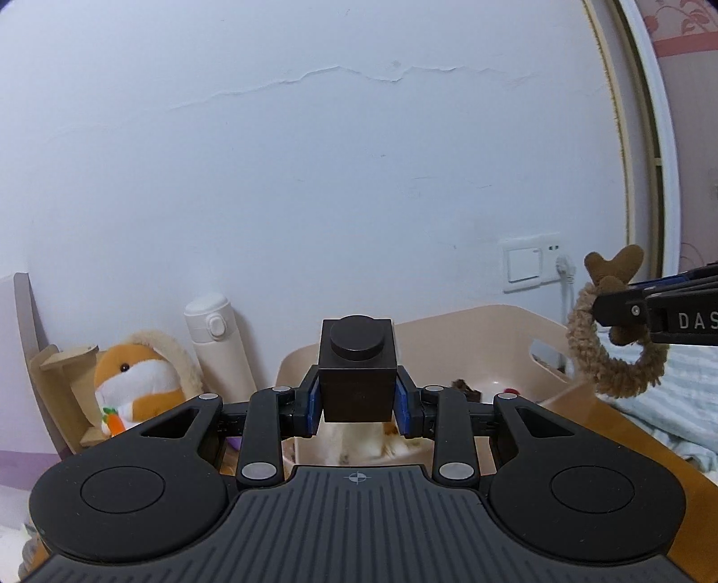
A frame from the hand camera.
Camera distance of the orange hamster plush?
28.8 cm.
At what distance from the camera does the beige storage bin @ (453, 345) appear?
40.7 cm.
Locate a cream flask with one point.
(218, 345)
